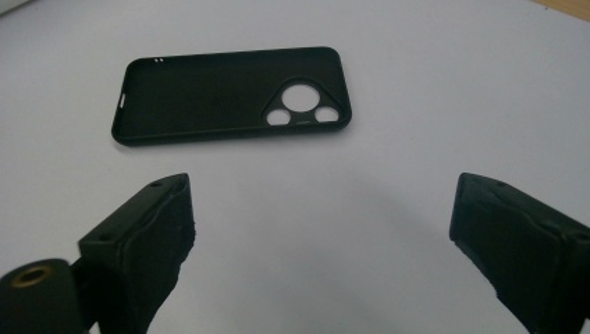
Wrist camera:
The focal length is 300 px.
> Which is closest to the camera between pixel (272, 288) and the case at pixel (210, 93)? Answer "skip" if you can't see it.
Pixel (272, 288)
